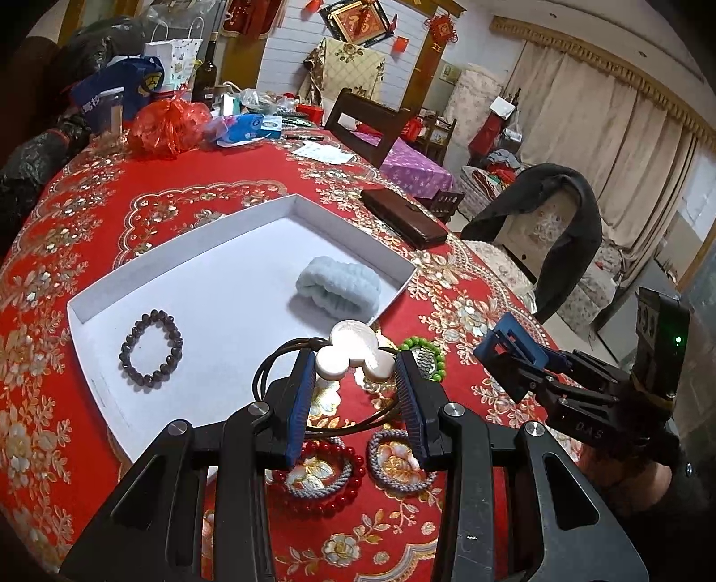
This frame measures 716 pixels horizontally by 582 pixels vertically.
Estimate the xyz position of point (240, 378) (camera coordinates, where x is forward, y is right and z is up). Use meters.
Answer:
(0.206, -0.093, -0.070)

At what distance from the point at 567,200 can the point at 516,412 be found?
1180mm

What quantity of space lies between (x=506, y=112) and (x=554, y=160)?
82.2 centimetres

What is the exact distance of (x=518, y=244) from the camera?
3.907ft

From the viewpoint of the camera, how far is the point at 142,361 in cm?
18.1

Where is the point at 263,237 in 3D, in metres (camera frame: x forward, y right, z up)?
(0.339, -0.117, 0.072)

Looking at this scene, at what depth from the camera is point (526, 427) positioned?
0.209ft

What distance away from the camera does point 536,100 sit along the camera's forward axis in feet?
7.147

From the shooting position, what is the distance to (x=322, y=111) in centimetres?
137.0

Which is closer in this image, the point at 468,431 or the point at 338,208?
the point at 468,431

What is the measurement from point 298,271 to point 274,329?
8.9 cm

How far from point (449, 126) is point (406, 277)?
3.419 metres

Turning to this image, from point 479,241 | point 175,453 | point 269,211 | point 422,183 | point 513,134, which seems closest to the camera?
point 175,453

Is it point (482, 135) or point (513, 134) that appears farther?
point (482, 135)

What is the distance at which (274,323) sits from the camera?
254 mm

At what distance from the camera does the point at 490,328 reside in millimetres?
344

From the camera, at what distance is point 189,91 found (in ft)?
1.968

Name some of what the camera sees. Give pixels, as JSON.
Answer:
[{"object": "dark faceted bracelet", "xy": [151, 347]}, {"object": "red bead bracelet", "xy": [331, 493]}, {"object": "ribbed metal band", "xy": [425, 358]}, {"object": "fluffy pale-blue band", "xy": [339, 287]}, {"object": "grey beaded ring", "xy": [401, 466]}]
